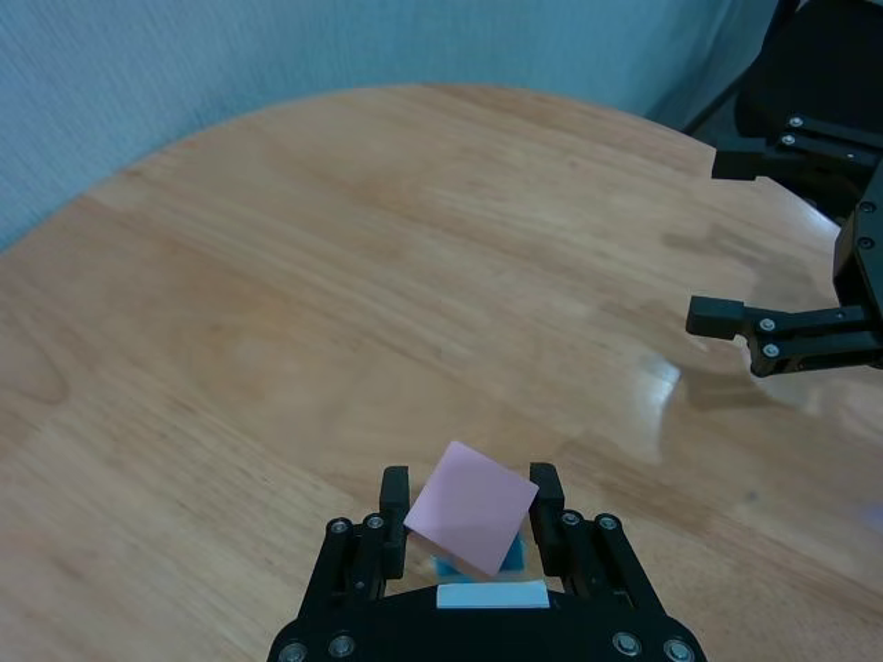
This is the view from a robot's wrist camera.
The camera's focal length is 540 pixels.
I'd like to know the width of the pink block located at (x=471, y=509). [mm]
about 29 mm
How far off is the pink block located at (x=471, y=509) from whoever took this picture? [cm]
about 15.7 cm
